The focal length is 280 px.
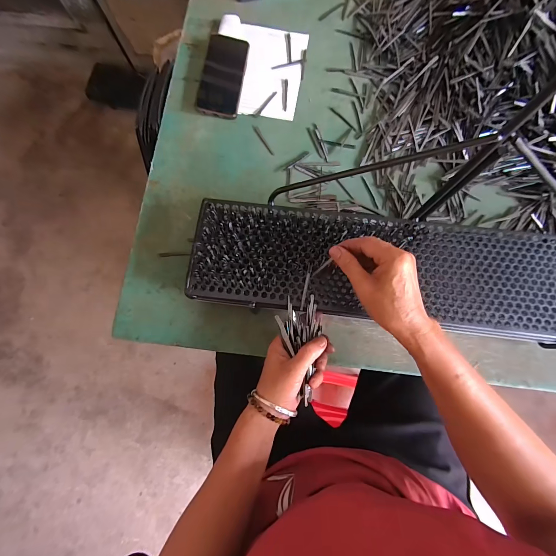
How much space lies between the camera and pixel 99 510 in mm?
967

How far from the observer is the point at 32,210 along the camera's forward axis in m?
1.16

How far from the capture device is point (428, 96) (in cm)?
50.5

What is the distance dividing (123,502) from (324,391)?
778 millimetres

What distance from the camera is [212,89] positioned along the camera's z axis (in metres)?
0.52

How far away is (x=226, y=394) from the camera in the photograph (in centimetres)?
49.7

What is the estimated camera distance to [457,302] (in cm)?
37.8

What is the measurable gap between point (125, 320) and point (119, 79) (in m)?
1.33

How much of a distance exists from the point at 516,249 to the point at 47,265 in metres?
1.37

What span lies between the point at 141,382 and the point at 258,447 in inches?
32.66

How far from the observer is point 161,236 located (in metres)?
0.47

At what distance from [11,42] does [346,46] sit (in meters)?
1.42

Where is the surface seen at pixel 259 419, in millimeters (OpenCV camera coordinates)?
(-22, 163, 327)

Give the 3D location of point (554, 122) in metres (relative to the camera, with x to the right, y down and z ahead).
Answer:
(0.453, -0.255, 0.464)

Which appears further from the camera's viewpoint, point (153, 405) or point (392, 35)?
point (153, 405)

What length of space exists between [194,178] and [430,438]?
55.9 cm

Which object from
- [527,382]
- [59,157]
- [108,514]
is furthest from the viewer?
[59,157]

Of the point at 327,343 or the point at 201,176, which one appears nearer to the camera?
the point at 327,343

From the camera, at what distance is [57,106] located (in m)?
1.26

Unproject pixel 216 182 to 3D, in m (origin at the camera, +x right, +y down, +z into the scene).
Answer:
(-0.107, -0.168, 0.497)

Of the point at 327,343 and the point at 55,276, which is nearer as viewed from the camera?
the point at 327,343

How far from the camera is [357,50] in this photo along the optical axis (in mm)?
553

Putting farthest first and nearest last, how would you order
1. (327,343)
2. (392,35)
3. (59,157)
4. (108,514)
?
(59,157) → (108,514) → (392,35) → (327,343)
